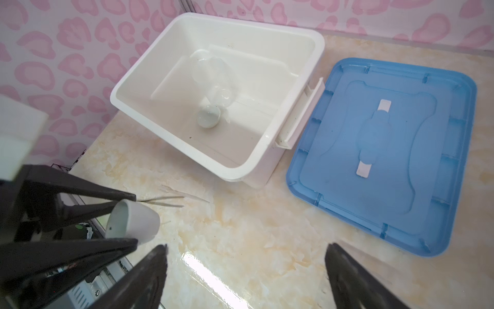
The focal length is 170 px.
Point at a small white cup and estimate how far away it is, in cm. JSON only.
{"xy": [136, 222], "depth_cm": 16.3}
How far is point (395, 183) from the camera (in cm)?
29.5
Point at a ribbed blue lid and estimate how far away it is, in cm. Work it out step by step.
Position in the image: (387, 160)
Edges: (363, 231), (400, 63)
Apparent size = √((400 - 363)² + (231 - 63)²) = 172 px
True size ≈ 33.8 cm
Distance from the camera = focal length × true size / apparent size = 170 × 33.8 / 172 = 33.4 cm
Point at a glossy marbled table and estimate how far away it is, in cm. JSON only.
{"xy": [240, 219], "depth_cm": 34.7}
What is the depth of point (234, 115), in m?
0.446
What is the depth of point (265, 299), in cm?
28.7
